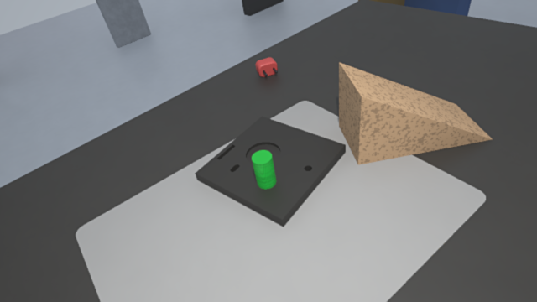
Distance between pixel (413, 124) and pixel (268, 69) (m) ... 0.30
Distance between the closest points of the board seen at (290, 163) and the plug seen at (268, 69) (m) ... 0.12
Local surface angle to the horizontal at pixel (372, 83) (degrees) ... 30
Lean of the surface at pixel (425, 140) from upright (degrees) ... 0
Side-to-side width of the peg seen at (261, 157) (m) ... 0.02
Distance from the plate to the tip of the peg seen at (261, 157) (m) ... 0.04
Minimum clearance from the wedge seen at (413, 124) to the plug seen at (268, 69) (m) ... 0.18
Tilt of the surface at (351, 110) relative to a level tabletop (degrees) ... 90
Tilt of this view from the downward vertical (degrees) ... 50
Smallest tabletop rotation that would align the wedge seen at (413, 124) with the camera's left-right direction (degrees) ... 7
